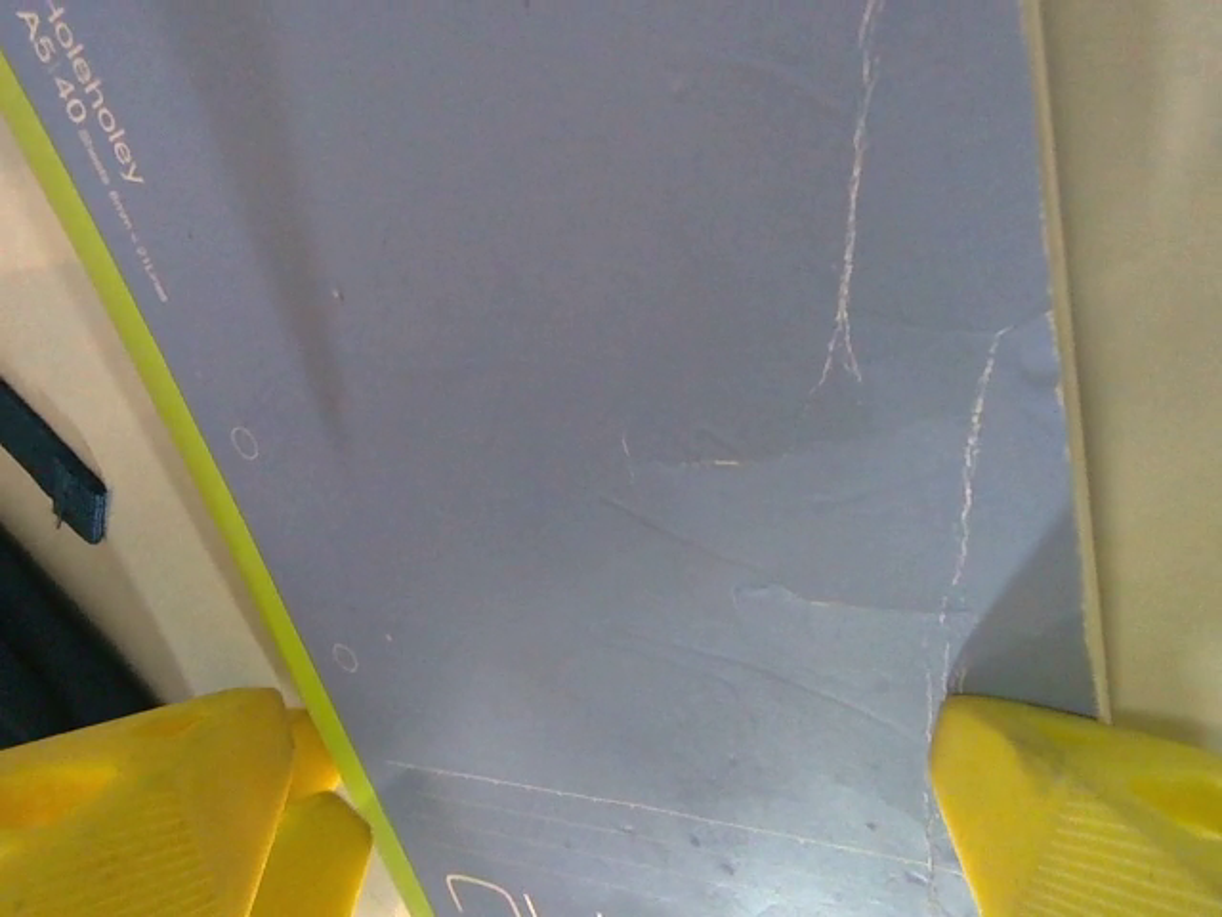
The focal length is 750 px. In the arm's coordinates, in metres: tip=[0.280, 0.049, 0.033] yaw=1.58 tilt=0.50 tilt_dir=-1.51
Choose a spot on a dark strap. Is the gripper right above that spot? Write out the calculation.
Dark strap: pixel (79, 495)
Where the gripper would land: (668, 654)
Error right in the picture ≈ -0.161 m
Error up in the picture ≈ -0.022 m, after correcting for the viewing angle (in raw pixels, the point is above the landing spot)
Picture right, in the arm's axes = (cos(yaw), sin(yaw)) = (cos(1.58), sin(1.58)) = (-0.009, 1.000)
Picture up, in the arm's axes = (-sin(yaw), cos(yaw)) = (-1.000, -0.009)
Move = error right × picture right + error up × picture up = -0.161 × (-0.009, 1.000) + (-0.022) × (-1.000, -0.009) = (0.023, -0.161) m
Target = tip + move = (0.280, 0.049) + (0.023, -0.161) = (0.303, -0.112) m
Distance to move = √(0.023² + (-0.161)²) = 0.163 m
Lined up (within 0.02 m)? 0.163 ≥ 0.02, so no
